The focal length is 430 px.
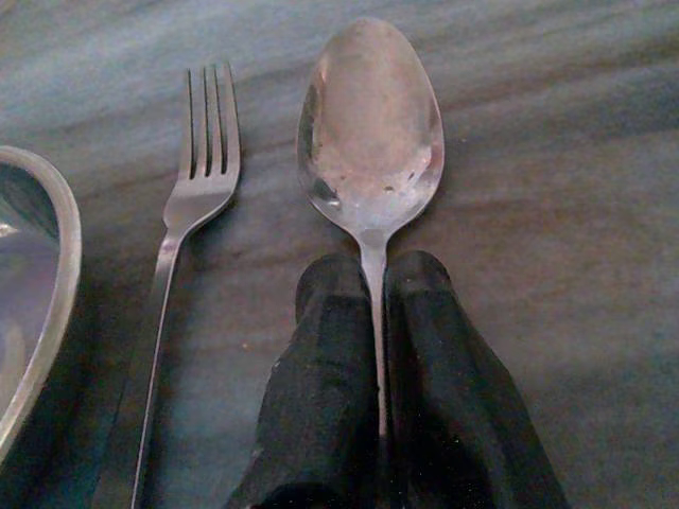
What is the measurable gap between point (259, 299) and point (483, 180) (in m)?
0.064

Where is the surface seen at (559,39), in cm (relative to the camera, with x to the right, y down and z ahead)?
(6.6, -6.3, 12.4)

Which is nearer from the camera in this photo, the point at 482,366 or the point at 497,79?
the point at 482,366

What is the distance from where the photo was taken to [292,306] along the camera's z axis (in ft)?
0.331

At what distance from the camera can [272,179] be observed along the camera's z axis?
0.399 ft

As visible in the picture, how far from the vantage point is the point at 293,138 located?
0.127m

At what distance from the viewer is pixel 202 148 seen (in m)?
0.135

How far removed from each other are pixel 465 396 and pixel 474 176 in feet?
0.210

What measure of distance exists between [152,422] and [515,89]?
0.126 metres

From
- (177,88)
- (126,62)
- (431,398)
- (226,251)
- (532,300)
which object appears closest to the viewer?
(431,398)

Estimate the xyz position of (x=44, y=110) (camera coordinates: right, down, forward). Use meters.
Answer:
(-0.125, -0.060, 0.179)

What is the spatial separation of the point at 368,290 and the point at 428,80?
67 millimetres

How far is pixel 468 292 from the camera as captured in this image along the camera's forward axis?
94 millimetres

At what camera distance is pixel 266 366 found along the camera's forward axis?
0.094 m

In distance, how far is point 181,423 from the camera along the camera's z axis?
0.092 m

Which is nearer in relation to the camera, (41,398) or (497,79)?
(41,398)

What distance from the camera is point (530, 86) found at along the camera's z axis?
118 mm

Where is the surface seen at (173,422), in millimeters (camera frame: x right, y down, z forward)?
(-36, 38, 92)

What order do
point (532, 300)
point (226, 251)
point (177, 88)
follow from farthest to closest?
point (177, 88), point (226, 251), point (532, 300)

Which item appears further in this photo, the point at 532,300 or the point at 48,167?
the point at 48,167

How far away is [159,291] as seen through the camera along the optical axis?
10.5 centimetres

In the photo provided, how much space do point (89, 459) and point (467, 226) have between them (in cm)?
10.0

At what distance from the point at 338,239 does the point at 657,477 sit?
0.266 ft
